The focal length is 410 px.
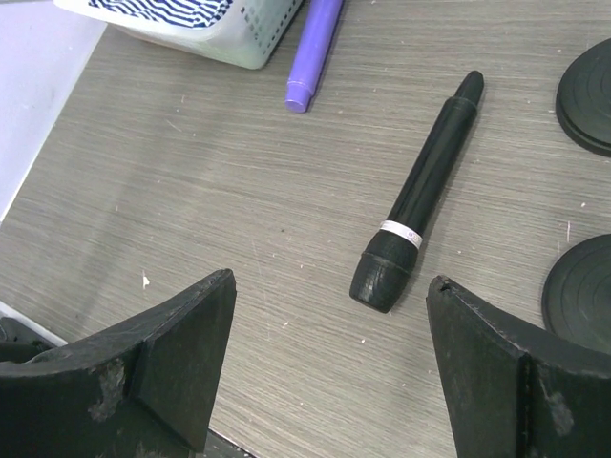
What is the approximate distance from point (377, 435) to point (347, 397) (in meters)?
0.038

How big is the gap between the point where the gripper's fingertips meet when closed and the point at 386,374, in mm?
222

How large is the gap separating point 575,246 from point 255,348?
0.290 m

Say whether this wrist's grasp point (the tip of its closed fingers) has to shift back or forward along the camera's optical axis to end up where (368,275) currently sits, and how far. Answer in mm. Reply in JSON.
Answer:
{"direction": "forward", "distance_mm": 178}

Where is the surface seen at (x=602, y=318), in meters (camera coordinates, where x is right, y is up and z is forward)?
(0.206, -0.062, 0.267)

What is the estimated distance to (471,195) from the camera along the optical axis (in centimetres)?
35.3

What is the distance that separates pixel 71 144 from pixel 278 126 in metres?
0.355

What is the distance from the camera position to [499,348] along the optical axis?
3.17 inches

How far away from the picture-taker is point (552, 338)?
3.33 inches

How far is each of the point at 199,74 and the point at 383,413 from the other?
0.473 metres

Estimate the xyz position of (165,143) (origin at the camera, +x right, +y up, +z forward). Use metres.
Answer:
(-0.178, 0.110, 0.547)

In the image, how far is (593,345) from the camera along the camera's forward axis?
0.267m

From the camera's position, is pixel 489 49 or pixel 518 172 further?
pixel 489 49

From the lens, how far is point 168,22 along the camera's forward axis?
1.529ft

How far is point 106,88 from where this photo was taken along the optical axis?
0.646 m

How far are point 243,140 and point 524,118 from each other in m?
0.299

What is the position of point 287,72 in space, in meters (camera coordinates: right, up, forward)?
(-0.020, 0.187, 0.496)

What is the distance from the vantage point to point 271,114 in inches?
19.09

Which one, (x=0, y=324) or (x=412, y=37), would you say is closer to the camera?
(x=412, y=37)

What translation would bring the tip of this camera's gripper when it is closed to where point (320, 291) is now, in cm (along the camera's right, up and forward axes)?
(0.6, -3.9, 23.8)

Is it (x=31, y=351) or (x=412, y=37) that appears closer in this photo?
(x=412, y=37)

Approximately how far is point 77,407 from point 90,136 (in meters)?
0.644

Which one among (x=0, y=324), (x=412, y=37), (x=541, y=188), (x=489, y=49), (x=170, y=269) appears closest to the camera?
(x=541, y=188)

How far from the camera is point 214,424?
0.391 meters

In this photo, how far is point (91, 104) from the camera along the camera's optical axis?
0.649m

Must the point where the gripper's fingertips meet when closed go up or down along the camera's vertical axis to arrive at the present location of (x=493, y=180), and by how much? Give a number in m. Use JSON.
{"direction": "up", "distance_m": 0.062}

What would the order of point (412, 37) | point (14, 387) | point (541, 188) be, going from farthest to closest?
point (412, 37) > point (541, 188) > point (14, 387)
